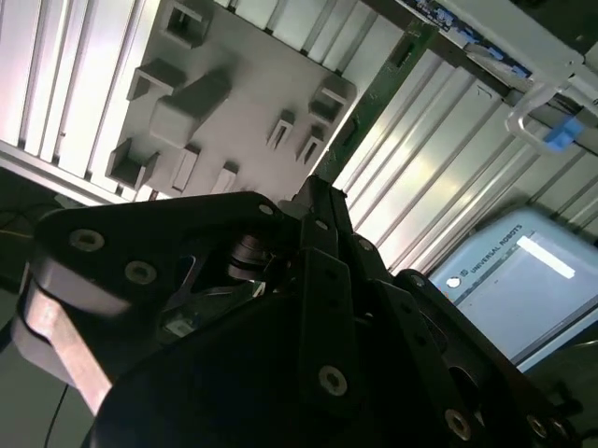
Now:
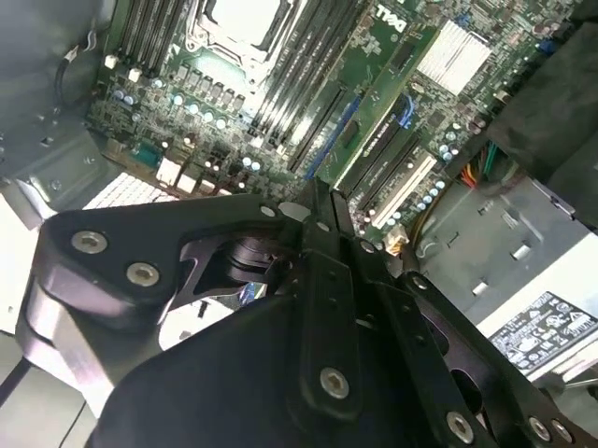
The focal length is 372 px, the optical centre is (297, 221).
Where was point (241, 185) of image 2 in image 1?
out of view
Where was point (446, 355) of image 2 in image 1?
on the gripper
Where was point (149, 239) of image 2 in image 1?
on the gripper
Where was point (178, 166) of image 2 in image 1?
out of view
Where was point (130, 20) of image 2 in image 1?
out of view
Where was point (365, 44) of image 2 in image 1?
out of view
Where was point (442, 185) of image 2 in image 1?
out of view
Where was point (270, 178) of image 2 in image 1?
out of view
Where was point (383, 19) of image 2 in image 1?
out of view
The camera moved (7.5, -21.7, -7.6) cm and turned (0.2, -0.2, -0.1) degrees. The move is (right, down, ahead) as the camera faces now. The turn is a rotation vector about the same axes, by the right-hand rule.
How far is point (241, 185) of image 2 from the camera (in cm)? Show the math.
Same point in image 1: out of view, so can't triangulate
Depth by eye ≈ 35.4 cm
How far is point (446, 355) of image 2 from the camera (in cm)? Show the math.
Same point in image 1: it moves with the camera, so can't triangulate
Depth by eye ≈ 10.8 cm
